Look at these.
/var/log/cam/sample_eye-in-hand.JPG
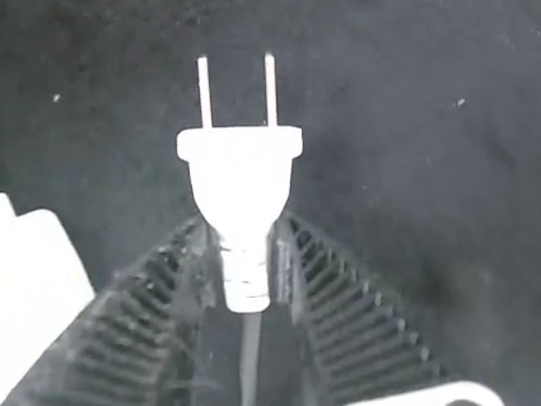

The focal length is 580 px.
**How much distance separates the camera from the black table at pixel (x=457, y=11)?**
150 mm

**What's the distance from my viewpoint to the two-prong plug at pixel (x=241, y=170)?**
113 mm

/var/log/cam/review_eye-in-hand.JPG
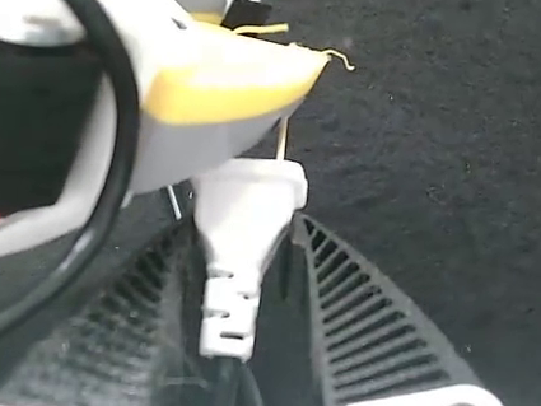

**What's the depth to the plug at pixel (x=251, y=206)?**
117 mm

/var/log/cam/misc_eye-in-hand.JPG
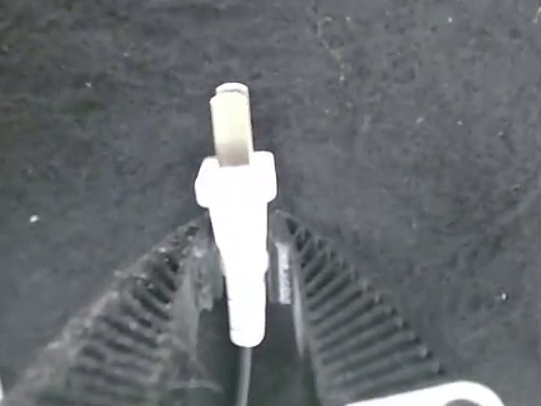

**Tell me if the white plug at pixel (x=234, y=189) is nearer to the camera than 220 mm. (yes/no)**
yes

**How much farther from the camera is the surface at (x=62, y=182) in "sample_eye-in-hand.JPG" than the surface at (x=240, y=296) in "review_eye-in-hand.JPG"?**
39 mm

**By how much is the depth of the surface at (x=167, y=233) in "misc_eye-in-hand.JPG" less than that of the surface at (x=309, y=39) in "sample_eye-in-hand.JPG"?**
25 mm

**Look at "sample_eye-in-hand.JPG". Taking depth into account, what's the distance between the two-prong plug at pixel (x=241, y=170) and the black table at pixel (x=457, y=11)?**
80 mm

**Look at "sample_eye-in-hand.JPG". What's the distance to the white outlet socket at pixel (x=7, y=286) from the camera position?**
143 mm

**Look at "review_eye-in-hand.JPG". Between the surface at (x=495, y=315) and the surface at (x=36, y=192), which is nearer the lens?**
the surface at (x=36, y=192)

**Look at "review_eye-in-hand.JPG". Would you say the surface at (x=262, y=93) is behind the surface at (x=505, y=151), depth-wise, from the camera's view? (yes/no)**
no

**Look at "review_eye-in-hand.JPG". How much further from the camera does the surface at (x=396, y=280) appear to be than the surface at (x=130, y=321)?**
109 mm

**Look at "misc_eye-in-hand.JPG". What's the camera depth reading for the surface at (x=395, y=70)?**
121 mm

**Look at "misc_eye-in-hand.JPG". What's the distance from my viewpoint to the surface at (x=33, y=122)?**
113 mm

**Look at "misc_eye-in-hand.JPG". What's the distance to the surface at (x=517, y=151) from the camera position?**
131 mm

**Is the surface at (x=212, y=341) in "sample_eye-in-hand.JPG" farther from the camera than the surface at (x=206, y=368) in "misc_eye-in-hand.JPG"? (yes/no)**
yes

